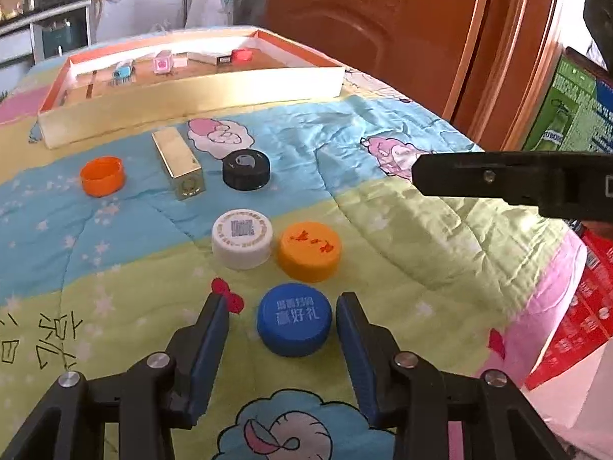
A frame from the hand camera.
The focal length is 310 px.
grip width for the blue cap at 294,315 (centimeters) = 2.9
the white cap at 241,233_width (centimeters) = 2.8
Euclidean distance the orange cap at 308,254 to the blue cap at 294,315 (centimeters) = 3.3
